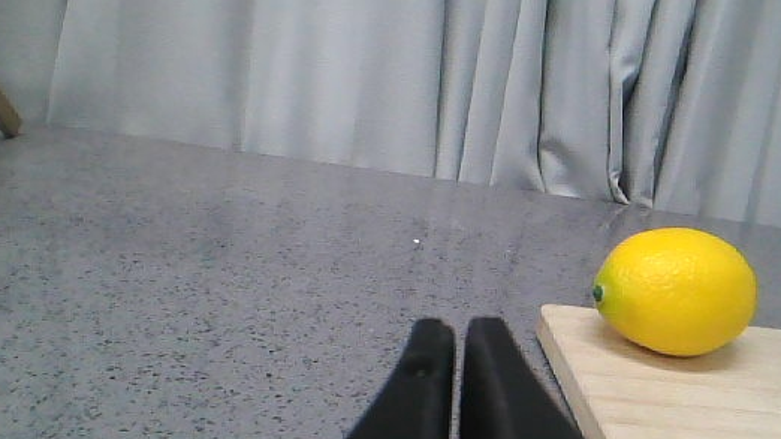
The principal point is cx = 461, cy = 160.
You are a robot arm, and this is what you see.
Q: Position of the lemon w.r.t. the fingertips, camera axes x right, y down, z forward, in meters.
A: (0.105, 0.030, 0.245)
